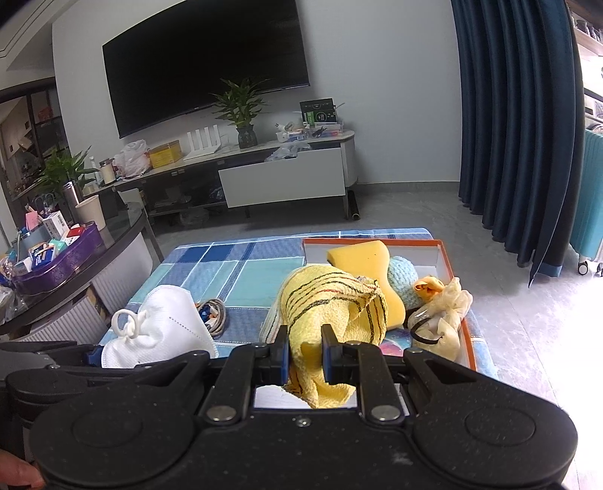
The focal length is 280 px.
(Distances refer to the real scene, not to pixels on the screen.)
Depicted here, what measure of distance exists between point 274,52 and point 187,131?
0.76 m

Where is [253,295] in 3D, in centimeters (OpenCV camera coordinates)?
(-8.1, 5.0, 44.6)

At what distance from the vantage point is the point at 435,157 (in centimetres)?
155.1

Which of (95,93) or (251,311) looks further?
(95,93)

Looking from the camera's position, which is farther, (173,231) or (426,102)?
(173,231)

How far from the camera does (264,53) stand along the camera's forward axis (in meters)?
1.24

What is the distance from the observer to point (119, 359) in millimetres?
168

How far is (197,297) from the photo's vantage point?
0.46m

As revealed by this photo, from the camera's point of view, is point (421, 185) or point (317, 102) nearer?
point (317, 102)

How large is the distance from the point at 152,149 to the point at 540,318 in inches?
87.05

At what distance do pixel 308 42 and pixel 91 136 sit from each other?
181.7 cm

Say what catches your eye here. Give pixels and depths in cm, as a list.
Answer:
- wall television [203,60]: 127.5 cm

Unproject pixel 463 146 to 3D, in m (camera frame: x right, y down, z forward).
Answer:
(0.921, -0.680, 1.332)

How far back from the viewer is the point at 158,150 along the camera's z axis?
1533mm

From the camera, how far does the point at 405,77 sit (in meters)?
1.29

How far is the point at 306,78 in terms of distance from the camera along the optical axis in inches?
52.31

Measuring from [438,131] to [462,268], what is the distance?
95.5 centimetres

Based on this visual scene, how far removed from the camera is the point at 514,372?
0.59 metres
